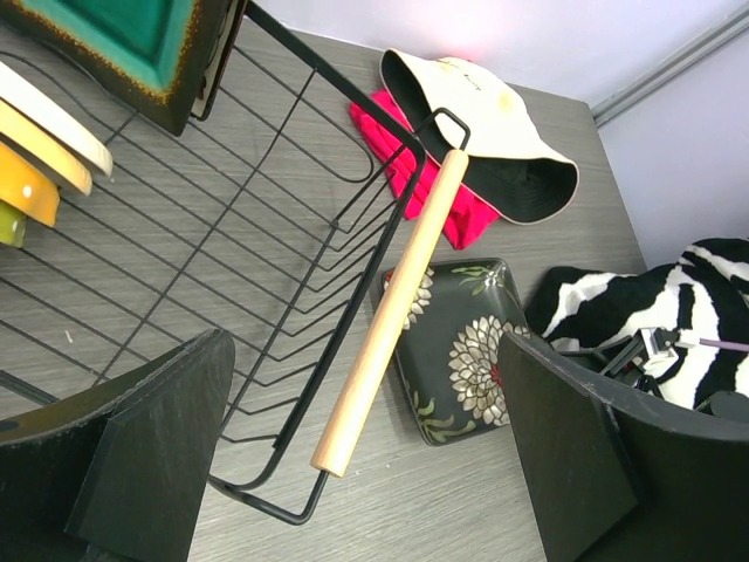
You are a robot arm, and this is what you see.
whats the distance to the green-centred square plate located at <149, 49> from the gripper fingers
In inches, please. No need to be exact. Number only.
14
